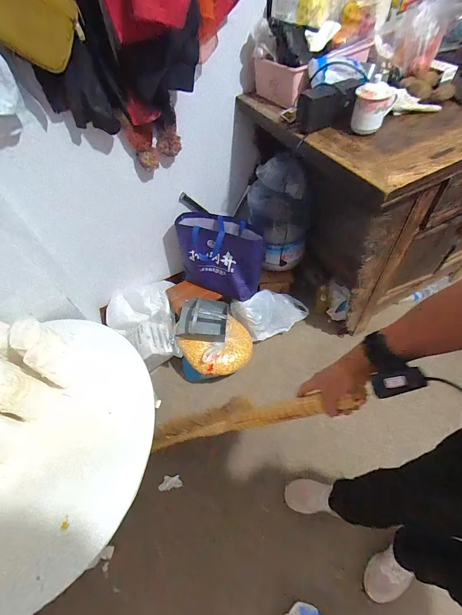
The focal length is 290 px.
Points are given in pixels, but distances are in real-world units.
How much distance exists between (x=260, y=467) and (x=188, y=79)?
124.0cm

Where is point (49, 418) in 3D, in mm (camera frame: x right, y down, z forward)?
(-534, 326, 849)

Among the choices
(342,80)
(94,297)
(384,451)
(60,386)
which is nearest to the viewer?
(342,80)

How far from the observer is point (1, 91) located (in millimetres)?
660

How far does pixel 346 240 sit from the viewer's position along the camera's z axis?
119.8 cm

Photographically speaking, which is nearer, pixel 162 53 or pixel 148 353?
pixel 162 53

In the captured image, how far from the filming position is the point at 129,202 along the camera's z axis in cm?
111.0

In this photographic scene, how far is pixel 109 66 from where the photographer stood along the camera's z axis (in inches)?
28.37

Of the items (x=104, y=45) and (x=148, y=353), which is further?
(x=148, y=353)

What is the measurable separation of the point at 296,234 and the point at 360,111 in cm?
48.7

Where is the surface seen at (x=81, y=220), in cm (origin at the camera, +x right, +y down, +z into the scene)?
(-56.3, -32.8, 108.7)

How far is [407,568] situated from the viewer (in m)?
0.807

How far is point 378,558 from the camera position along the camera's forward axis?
0.850 metres

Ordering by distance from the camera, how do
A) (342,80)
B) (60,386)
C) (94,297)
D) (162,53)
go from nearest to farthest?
(162,53) < (342,80) < (60,386) < (94,297)

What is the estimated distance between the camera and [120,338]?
1.010 m

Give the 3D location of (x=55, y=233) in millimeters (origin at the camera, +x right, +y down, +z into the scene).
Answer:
(-644, -272, 1060)

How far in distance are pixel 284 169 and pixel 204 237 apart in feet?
1.222

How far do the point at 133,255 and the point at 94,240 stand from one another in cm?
17.1

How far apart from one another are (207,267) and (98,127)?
59.0 centimetres

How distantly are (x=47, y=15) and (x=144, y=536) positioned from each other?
142.6 cm

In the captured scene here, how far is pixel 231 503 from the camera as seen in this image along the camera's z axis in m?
1.013

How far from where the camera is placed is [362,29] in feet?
2.757

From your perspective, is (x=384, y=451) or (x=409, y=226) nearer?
(x=409, y=226)
